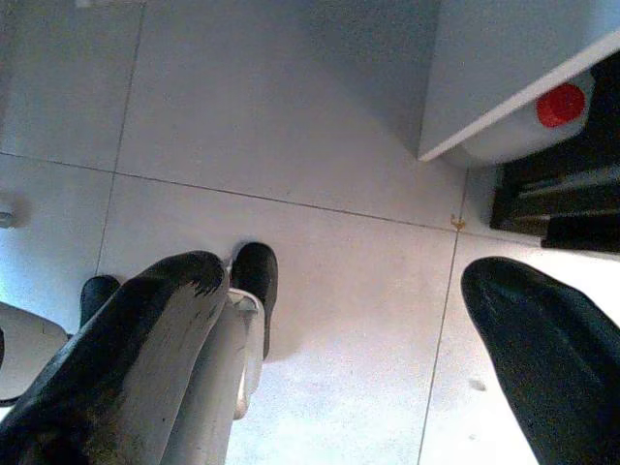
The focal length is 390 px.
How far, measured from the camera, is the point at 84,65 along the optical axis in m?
0.65

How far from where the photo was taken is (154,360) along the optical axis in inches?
2.59

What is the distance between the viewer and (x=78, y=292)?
65.5 cm

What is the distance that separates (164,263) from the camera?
82mm

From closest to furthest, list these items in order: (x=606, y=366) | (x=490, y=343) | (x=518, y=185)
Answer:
(x=606, y=366) < (x=490, y=343) < (x=518, y=185)

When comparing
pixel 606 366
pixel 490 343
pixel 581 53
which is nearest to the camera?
pixel 606 366

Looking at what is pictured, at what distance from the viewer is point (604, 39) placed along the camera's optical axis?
0.763ft

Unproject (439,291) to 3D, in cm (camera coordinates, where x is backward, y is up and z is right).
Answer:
(-66.1, -10.6, 22.0)

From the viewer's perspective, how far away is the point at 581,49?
0.816 ft

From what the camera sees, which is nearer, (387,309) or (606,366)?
(606,366)

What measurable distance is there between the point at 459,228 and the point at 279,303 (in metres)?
0.33

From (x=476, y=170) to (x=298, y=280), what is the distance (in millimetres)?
351

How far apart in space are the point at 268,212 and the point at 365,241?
6.61 inches

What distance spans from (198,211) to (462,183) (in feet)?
1.46

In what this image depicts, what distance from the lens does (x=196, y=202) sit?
0.65 metres

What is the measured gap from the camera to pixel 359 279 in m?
0.65

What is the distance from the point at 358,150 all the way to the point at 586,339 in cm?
59.8

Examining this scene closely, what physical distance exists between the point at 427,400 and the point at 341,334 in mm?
192

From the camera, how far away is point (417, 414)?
26.45 inches

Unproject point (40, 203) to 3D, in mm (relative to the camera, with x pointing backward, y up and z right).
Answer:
(-651, 42, -454)

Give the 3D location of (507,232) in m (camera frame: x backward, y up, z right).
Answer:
(-0.659, -0.007, 0.335)

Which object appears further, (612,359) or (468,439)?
(468,439)

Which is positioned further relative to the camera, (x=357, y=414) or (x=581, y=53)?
(x=357, y=414)
